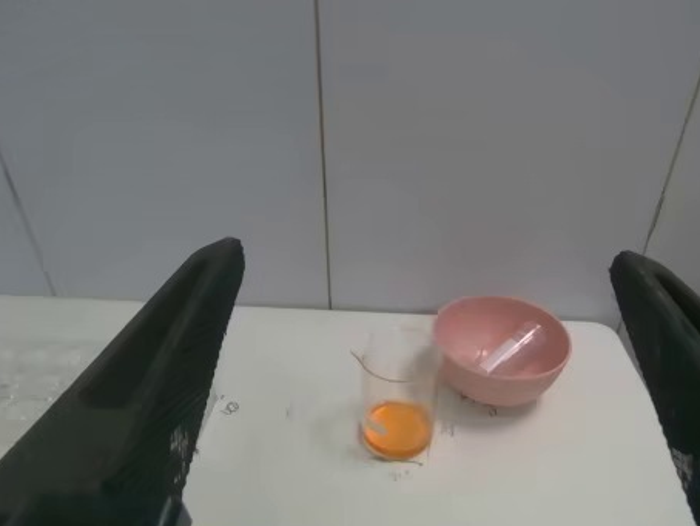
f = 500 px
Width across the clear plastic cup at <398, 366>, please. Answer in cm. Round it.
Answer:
7
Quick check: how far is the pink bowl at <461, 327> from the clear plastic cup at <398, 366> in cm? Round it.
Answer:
9
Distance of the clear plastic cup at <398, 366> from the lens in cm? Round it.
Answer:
59
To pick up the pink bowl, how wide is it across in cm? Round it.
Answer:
14
